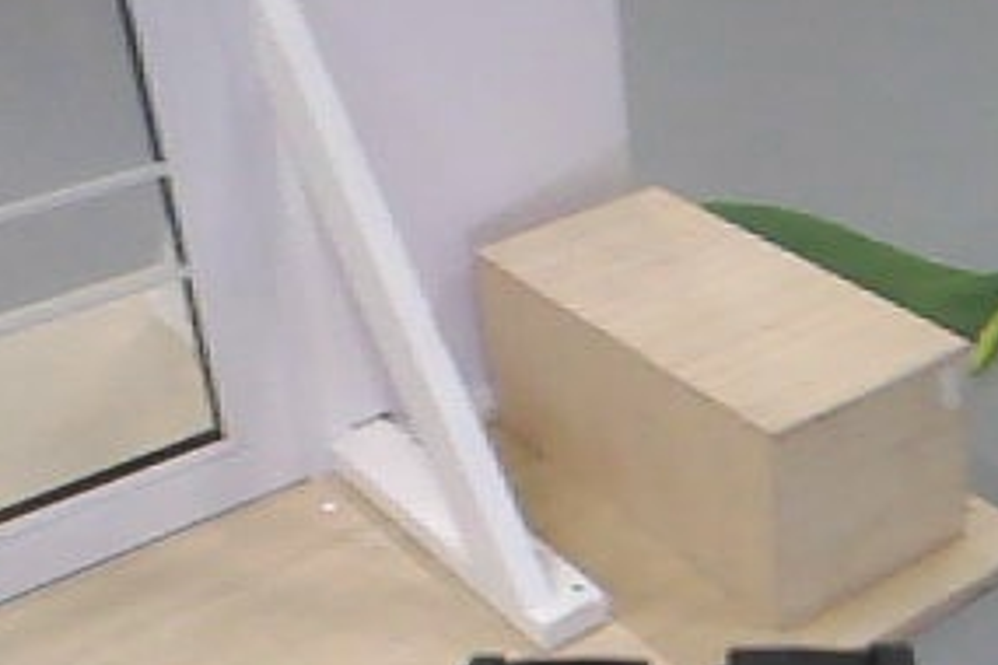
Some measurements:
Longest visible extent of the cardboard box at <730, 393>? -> 0.53 m.
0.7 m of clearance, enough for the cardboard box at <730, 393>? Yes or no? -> Yes.
